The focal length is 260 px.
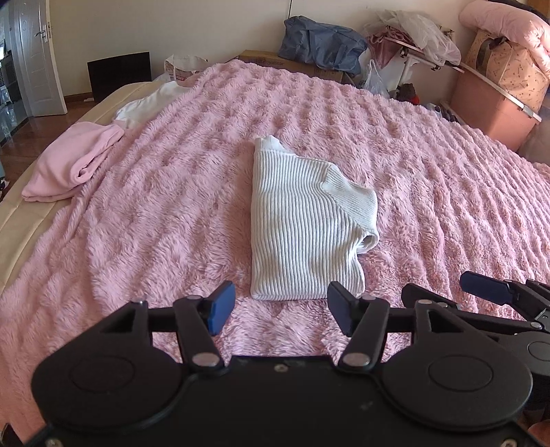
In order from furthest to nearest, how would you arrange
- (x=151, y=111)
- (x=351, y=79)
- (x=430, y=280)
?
(x=351, y=79)
(x=151, y=111)
(x=430, y=280)

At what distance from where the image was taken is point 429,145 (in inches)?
26.71

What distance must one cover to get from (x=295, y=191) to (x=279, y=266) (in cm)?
14.2

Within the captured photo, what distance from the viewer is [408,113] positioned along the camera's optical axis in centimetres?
86.2

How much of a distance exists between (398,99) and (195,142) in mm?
1448

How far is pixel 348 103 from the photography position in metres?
0.780

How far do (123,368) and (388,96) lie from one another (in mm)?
1813

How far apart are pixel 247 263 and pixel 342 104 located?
64.8cm

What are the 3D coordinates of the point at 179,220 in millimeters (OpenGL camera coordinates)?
(-164, 5, -388)

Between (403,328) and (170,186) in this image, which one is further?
(170,186)

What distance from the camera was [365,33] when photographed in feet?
4.137

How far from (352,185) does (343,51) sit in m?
1.264

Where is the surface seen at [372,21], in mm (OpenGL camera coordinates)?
(583, 1315, -1200)

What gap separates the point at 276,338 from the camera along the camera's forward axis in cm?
30.9

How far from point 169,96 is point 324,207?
659 mm

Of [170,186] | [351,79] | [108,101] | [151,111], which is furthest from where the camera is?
[351,79]

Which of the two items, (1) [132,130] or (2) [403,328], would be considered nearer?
(2) [403,328]

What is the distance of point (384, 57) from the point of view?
54.62 inches

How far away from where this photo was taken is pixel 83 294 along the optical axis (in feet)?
0.935

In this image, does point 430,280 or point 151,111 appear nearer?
point 430,280

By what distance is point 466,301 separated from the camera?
14.12 inches

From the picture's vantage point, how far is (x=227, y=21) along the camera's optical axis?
52.91 inches

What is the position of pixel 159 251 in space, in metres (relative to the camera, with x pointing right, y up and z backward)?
(-0.182, -0.040, -0.350)
